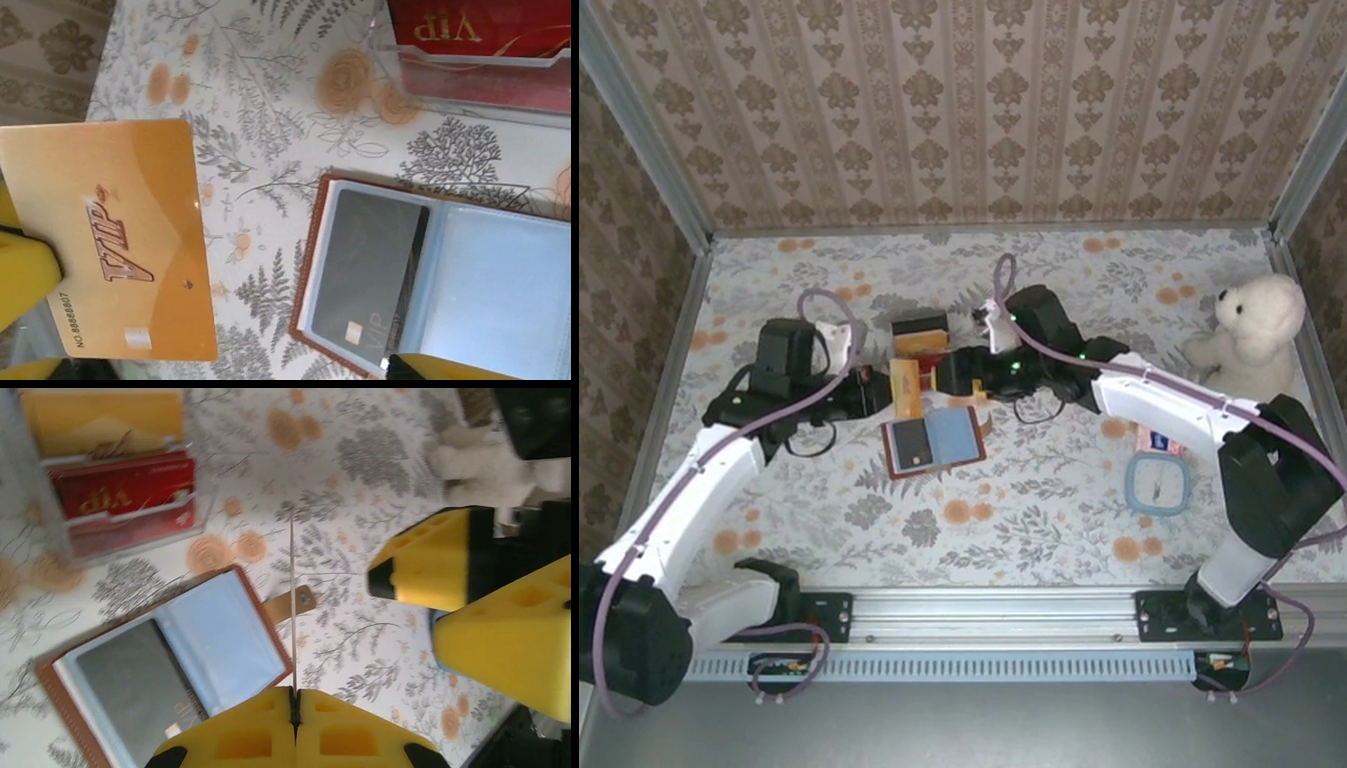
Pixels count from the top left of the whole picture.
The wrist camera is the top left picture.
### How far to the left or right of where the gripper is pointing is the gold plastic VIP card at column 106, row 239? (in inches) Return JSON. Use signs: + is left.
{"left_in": 1.4}

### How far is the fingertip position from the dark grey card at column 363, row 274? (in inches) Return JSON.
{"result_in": 6.6}

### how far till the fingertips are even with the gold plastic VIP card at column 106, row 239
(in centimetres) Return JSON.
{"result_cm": 4.6}

